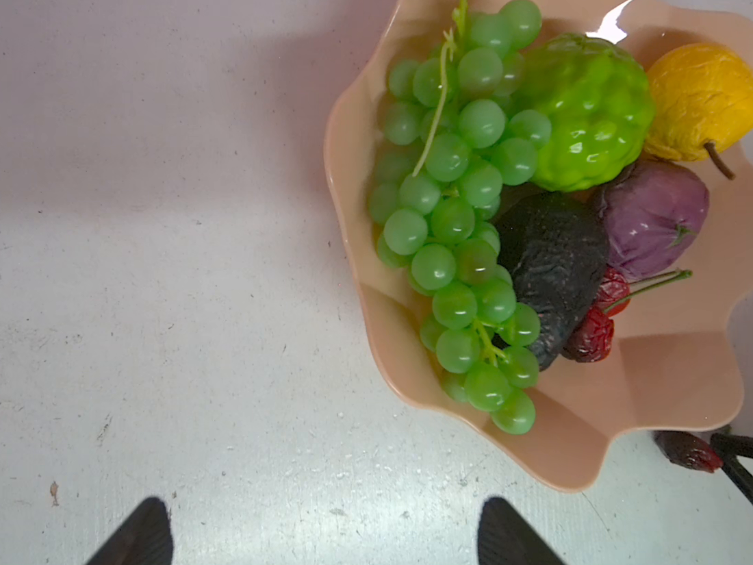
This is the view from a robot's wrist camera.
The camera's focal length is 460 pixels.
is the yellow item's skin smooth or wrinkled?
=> It's wrinkled.
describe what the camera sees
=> A wavy-edged pinkish bowl on a scuffed pale surface holds green grapes, a bumpy green fruit, a dark avocado-like item, and purple, yellow and red pieces, with another dark red item outside the bowl at the right and two dark gripper tips at the bottom edge.
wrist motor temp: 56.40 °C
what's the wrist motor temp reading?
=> 56.40 °C
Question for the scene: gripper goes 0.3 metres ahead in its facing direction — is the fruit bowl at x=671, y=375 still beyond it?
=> no
